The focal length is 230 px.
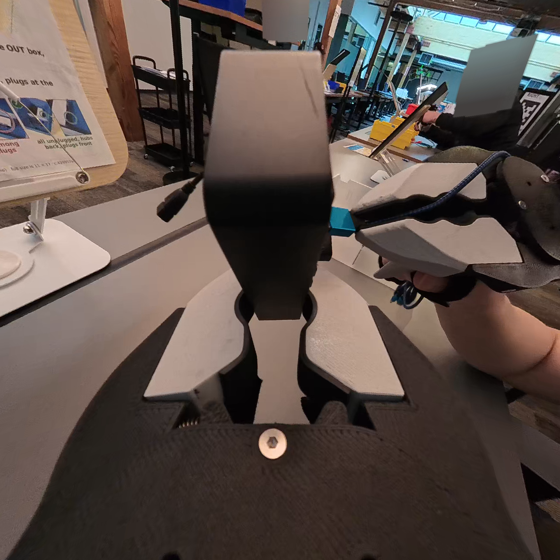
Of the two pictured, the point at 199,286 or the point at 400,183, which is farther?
the point at 199,286

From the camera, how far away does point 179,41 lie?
4.617 feet

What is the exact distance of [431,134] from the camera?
1.99 metres

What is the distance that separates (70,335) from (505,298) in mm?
498

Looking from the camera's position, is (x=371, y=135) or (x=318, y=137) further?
(x=371, y=135)

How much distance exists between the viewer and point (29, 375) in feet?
0.77

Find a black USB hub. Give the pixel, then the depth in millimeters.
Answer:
[266, 181], 43 millimeters

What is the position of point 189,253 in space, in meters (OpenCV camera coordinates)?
(-0.159, -0.047, 0.415)

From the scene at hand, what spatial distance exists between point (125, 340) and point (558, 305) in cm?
300.1

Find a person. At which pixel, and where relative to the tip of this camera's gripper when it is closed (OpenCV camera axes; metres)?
(472, 127), offset (1.377, -1.078, 1.532)

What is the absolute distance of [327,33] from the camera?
4.70 m

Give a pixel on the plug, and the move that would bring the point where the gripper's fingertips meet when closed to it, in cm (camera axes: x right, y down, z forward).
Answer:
(341, 222), offset (3.0, -1.8, -3.2)

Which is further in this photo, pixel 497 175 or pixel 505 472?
pixel 505 472

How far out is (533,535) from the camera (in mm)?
230

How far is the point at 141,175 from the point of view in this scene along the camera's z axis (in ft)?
6.72

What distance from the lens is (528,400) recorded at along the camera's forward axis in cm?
122.1

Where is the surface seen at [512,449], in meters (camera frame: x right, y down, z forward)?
(0.284, 0.208, 0.288)

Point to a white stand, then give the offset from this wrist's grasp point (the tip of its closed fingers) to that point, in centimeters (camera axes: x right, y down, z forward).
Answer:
[60, 252], offset (-32.5, -3.2, 20.5)

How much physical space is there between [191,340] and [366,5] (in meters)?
7.86

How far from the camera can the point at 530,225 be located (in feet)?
0.43

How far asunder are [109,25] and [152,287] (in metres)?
2.90
